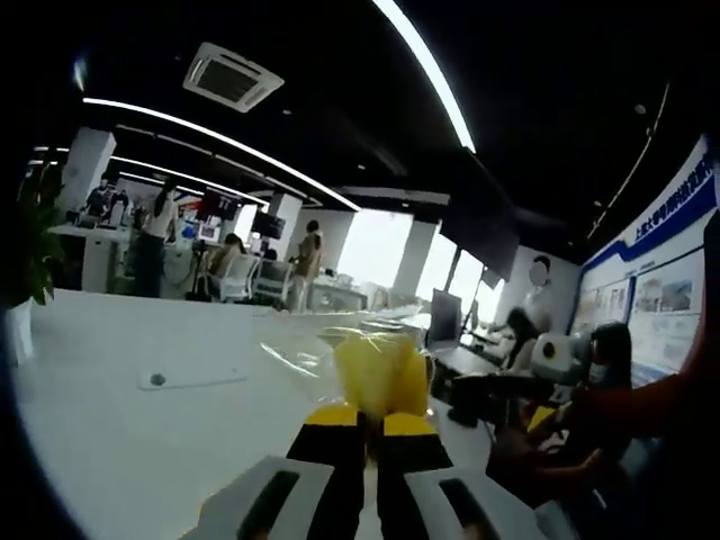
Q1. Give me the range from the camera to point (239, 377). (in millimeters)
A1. About 466mm

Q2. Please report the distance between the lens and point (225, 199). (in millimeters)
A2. About 2501mm

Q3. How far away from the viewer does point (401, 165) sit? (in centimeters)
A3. About 316.1cm

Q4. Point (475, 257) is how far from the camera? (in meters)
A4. About 0.807m

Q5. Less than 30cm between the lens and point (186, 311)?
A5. No

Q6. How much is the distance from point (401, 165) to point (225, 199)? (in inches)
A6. About 99.0in

